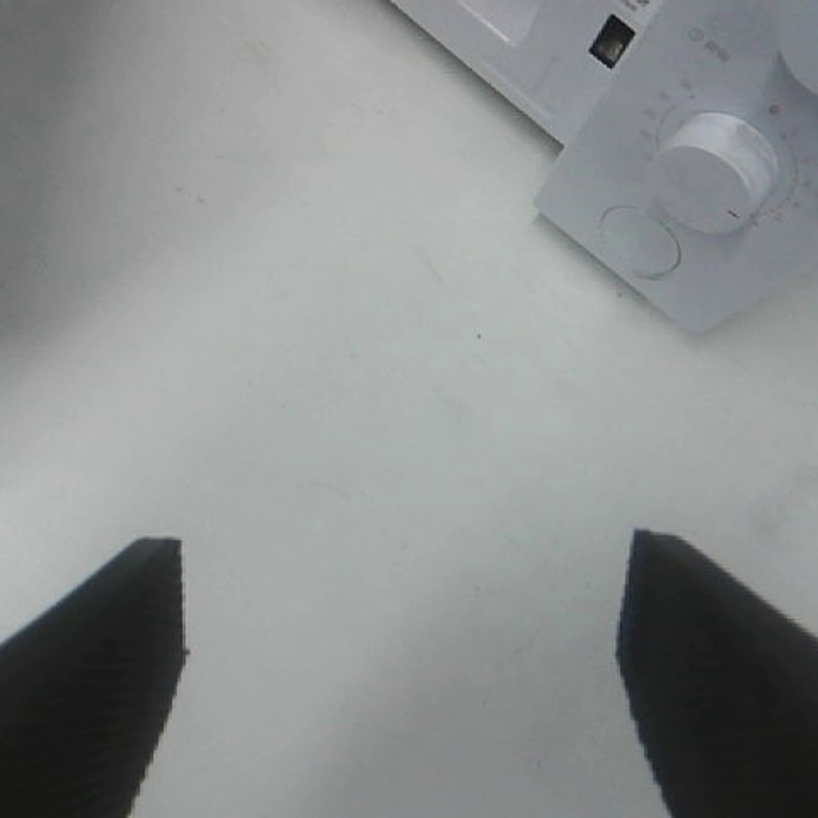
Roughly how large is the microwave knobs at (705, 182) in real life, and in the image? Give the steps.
Real size ≈ 3.9 cm
Opposite edges: (675, 219), (752, 128)
Size in the image = √((752 − 675)² + (219 − 128)²) = 119 px
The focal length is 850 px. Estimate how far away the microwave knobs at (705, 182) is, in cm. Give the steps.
Depth = focal length × real size ÷ size in the image = 850 × 3.9 ÷ 119 = 27.9 cm
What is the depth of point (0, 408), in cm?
33.9
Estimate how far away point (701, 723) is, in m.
0.096
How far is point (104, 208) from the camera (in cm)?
37.0
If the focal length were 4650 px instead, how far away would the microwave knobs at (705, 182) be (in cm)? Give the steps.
Depth = focal length × real size ÷ size in the image = 4650 × 3.9 ÷ 119 = 152.4 cm
